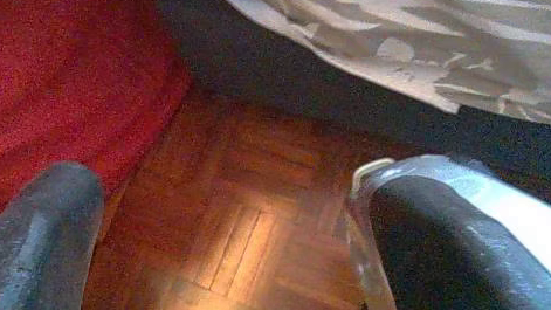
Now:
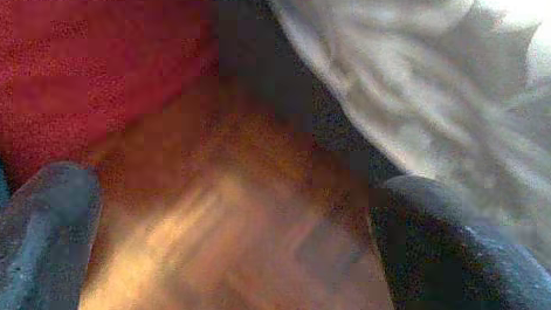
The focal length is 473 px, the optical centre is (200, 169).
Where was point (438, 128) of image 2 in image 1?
[412, 29]
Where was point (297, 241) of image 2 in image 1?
[334, 221]
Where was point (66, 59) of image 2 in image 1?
[45, 116]
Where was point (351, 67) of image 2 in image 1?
[307, 12]
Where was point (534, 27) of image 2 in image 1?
out of view
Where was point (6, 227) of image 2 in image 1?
on the gripper
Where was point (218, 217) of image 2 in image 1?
[247, 227]
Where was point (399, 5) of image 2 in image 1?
out of view
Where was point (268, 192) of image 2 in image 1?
[287, 185]
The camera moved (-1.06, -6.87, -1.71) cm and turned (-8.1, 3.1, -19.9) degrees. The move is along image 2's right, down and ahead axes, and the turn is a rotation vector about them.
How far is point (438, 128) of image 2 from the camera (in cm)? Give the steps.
Match in image 1: (412, 29)
Lens distortion: small
Corrected for the turn = (412, 29) rotated by (8.1, -3.1, 19.9) degrees = (437, 38)
Shift in y = 38 - 128 = -90 px
Pixels from centre = 38 - 169 = -131 px
Depth = (focal length * move down - pixels from centre * move ahead) / shift = (473 * (-6.87) - (-131) * (-1.71)) / (-90) = (-3249.51 - 224.01) / (-90) = -3473.52 / (-90) = 38.6 cm
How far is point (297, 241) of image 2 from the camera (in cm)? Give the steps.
Match in image 1: (334, 221)
Lens distortion: small
Corrected for the turn = (334, 221) rotated by (8.1, -3.1, 19.9) degrees = (292, 192)
Shift in y = 192 - 241 = -49 px
Pixels from centre = 192 - 169 = 23 px
Depth = (focal length * move down - pixels from centre * move ahead) / shift = (473 * (-6.87) - 23 * (-1.71)) / (-49) = (-3249.51 - (-39.33)) / (-49) = -3210.18 / (-49) = 65.5 cm
